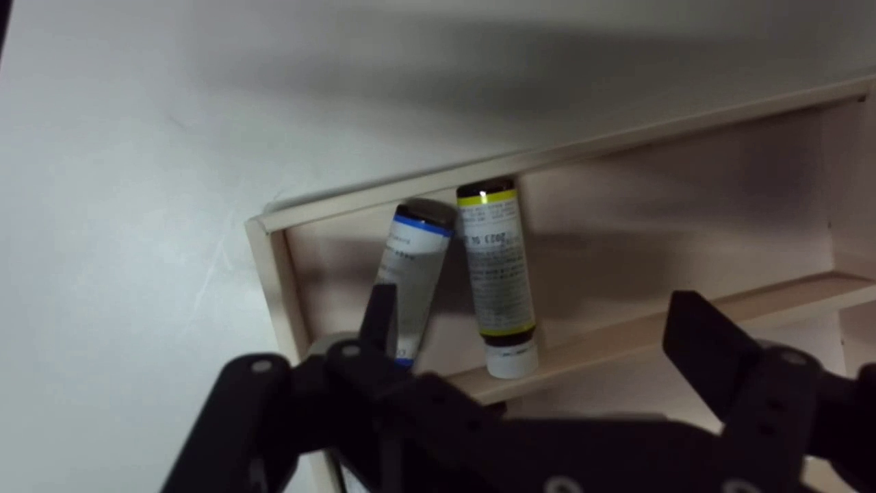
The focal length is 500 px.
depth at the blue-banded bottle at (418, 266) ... 7.4 in.
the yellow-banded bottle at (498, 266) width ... 0.9 in.
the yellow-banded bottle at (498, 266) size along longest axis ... 3.1 in.
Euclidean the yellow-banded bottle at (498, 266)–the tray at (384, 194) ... 2.0 in.
